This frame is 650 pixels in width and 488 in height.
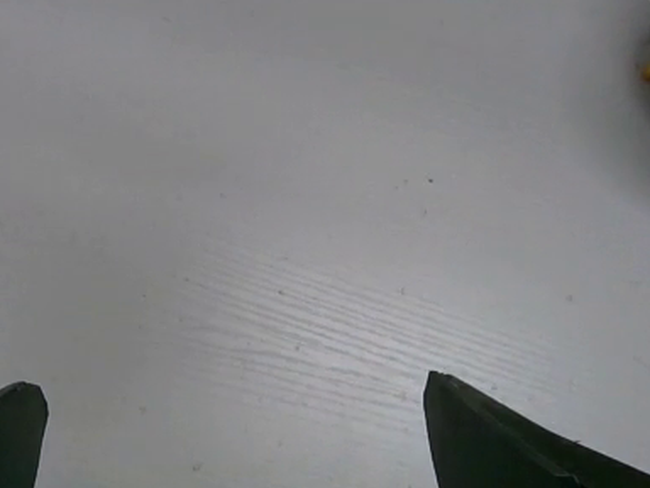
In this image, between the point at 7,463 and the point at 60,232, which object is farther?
the point at 60,232

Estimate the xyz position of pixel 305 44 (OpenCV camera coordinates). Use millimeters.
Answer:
(-11, -105, 367)

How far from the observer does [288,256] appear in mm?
322

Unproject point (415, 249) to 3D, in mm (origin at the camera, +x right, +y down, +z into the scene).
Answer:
(44, 3, 337)

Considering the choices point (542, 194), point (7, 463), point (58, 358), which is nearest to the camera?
point (7, 463)

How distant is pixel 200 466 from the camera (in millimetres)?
280

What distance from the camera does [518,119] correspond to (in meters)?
0.376

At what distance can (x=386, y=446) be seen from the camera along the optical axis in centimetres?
29.9

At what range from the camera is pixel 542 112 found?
15.00 inches

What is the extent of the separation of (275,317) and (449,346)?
0.084m

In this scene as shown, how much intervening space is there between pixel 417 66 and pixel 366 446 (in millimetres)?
203

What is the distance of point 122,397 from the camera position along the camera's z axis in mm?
283

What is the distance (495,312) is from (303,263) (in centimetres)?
9.6

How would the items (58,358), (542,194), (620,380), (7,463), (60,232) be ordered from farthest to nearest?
(542,194), (620,380), (60,232), (58,358), (7,463)

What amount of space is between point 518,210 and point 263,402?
0.541ft

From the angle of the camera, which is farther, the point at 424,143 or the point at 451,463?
the point at 424,143

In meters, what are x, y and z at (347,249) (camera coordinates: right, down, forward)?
(0.011, 0.003, 0.330)

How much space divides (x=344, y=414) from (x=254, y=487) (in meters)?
0.052

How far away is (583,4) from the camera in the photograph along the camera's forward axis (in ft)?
1.359

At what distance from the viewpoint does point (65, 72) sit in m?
0.333

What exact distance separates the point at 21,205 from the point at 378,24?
8.35 inches

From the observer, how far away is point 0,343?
28.0cm

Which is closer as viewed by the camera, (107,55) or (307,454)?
(307,454)
